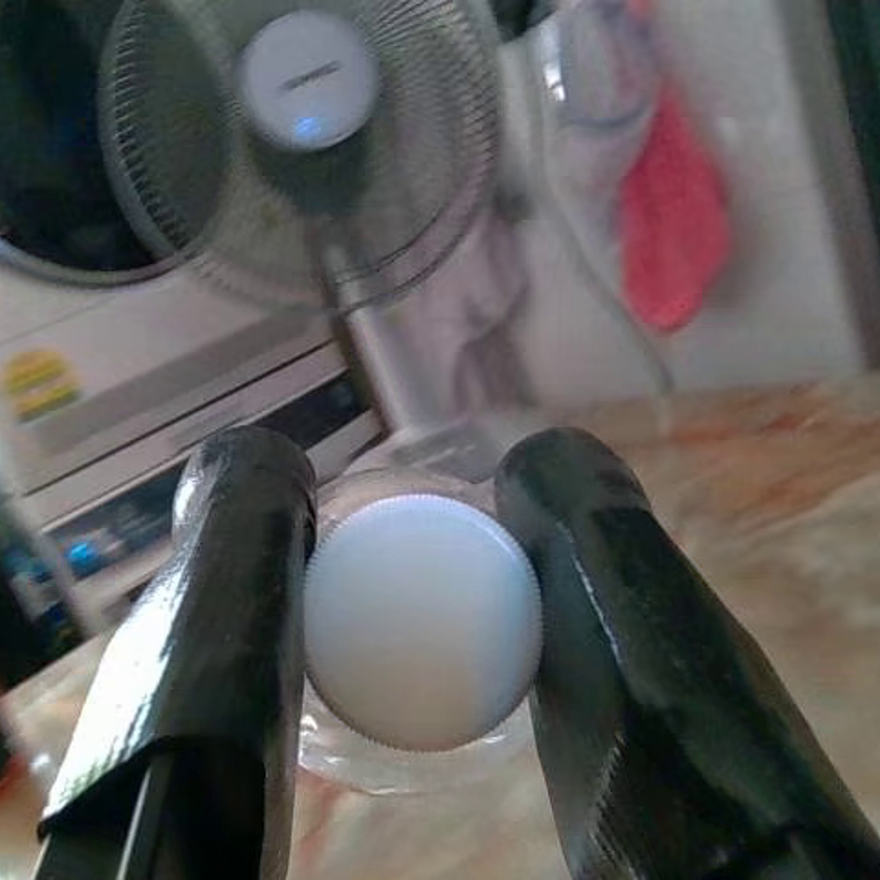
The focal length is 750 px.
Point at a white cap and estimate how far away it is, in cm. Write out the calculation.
Position in the image: (422, 622)
Edges: (423, 494), (423, 750)
Apparent size = 750 − 494 = 256 px
Actual size ≈ 2.7 cm
Distance from the camera = focal length × actual size / apparent size = 750 × 2.7 / 256 = 7.9 cm
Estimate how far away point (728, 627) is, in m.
0.063
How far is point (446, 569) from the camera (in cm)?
8.0
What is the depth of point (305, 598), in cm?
8.0
